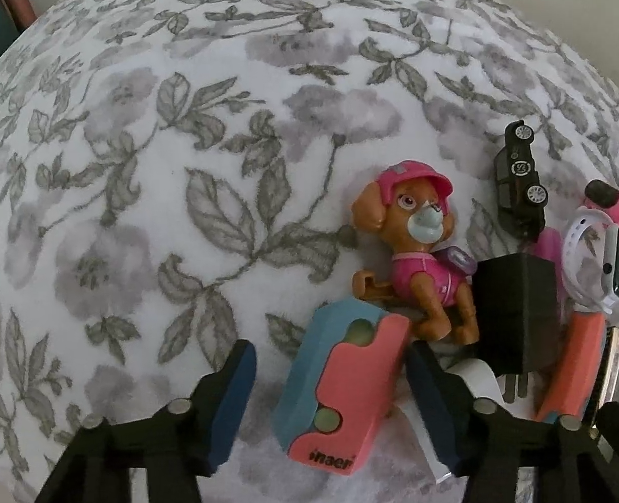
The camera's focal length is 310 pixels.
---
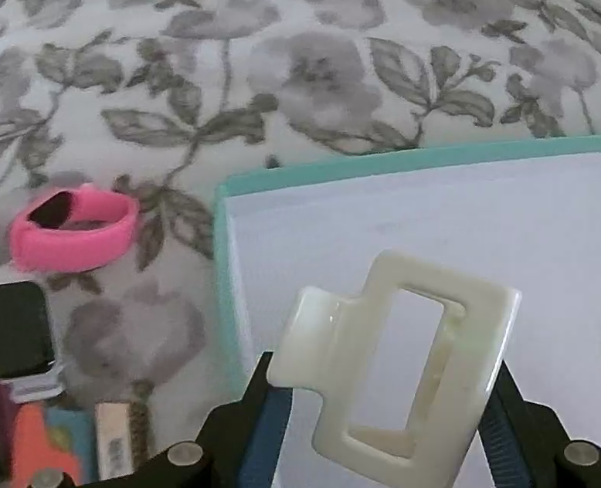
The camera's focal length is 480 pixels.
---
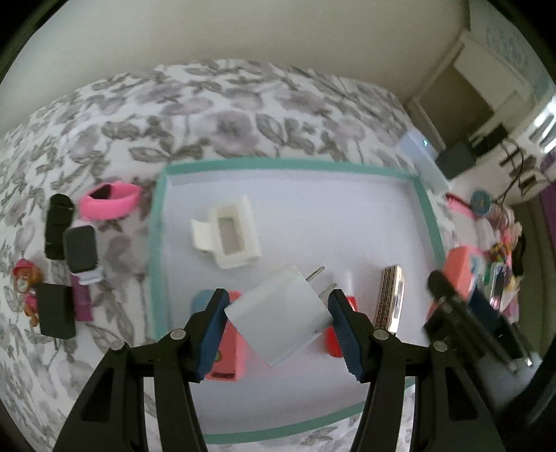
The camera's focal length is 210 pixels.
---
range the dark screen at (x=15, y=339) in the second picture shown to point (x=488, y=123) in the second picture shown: 25.7 cm
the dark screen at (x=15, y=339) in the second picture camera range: 16.1 cm
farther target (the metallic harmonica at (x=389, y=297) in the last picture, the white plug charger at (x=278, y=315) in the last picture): the metallic harmonica
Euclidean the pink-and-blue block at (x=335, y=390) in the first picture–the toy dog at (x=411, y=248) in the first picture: 6.4 cm
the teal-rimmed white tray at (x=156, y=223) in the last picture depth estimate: 15.0 cm
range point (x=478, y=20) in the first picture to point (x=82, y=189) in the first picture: 37.7 cm
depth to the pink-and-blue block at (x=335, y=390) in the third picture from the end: 11.0 cm
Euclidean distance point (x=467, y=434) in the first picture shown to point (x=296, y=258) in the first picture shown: 10.4 cm
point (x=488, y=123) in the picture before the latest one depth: 24.6 cm
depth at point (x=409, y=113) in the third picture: 41.3 cm
